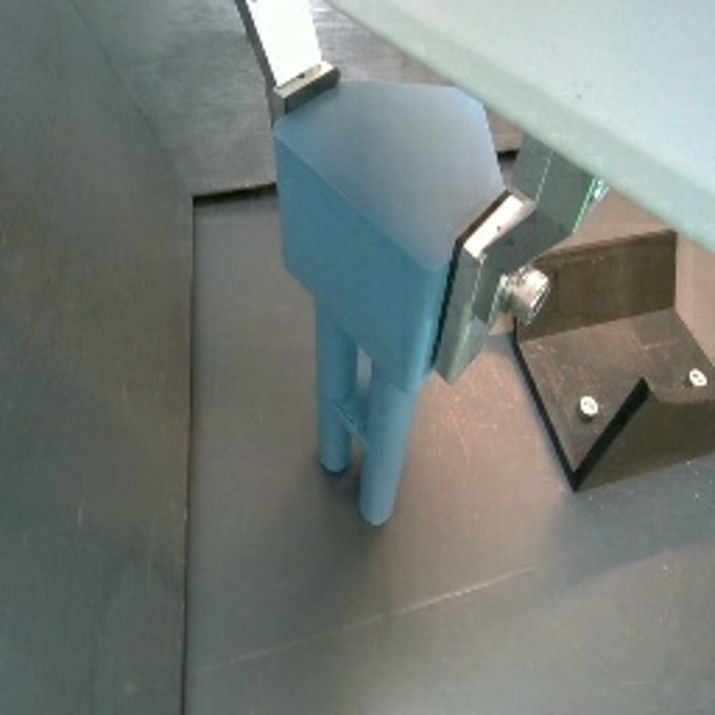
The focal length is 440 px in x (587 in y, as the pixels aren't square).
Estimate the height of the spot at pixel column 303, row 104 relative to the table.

Approx. 15.0 centimetres

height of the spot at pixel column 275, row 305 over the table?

Approx. 0.0 centimetres

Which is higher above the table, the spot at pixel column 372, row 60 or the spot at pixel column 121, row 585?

The spot at pixel column 372, row 60

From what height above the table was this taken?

Approx. 22.2 centimetres

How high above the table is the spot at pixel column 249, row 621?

Approx. 0.0 centimetres

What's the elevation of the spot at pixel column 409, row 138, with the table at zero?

Approx. 14.3 centimetres

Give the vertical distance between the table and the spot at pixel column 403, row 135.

Approx. 14.4 centimetres

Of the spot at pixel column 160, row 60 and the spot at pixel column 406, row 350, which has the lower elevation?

The spot at pixel column 160, row 60

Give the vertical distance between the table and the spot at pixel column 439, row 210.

Approx. 14.0 centimetres

